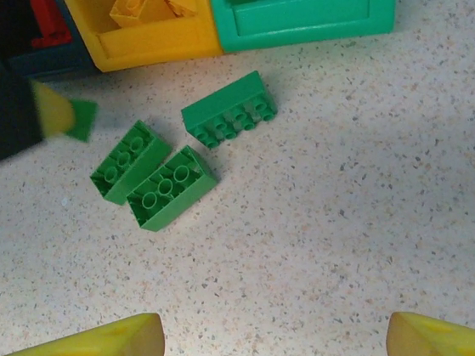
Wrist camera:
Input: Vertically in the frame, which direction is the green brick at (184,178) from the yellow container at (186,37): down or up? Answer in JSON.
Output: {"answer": "down"}
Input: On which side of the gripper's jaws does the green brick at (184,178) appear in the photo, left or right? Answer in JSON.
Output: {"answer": "left"}
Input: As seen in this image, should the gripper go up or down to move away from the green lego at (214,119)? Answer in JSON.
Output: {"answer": "down"}
